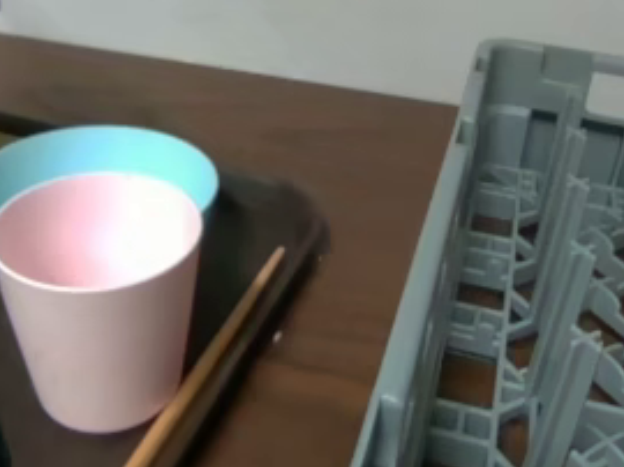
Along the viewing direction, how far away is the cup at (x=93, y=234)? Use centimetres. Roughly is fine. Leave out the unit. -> 30
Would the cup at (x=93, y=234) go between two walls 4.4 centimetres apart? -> no
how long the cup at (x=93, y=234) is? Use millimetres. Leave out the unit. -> 99
